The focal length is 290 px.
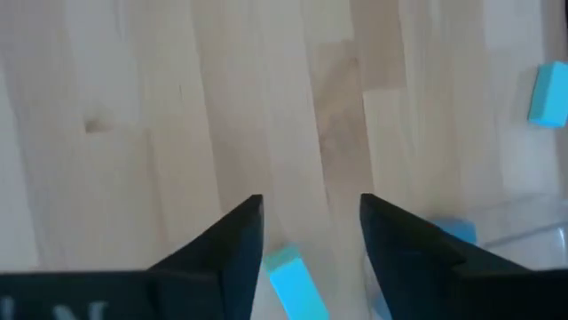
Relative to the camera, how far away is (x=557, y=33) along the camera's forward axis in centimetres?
29.4

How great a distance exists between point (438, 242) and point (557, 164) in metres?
0.345

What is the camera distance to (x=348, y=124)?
10.10 inches

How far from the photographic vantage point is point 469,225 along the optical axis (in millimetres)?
273

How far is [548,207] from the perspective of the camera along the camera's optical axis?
29.7cm

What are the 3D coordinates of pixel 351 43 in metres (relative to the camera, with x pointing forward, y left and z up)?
(0.255, -0.061, 0.105)

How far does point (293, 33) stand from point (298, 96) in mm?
55

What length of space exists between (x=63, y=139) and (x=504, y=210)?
0.410m

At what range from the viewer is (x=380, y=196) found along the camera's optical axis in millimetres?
264

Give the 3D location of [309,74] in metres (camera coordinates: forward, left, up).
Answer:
(0.249, -0.023, 0.075)

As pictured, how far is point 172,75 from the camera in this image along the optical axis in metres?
0.230

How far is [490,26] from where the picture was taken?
28.0 centimetres

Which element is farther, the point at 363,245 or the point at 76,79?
the point at 363,245

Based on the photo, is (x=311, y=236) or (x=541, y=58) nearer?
(x=311, y=236)

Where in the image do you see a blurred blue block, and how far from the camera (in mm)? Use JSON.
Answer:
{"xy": [290, 279], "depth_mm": 221}

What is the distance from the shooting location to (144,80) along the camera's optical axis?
22.6cm

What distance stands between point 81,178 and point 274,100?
166 mm

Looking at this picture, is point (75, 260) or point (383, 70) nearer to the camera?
point (75, 260)
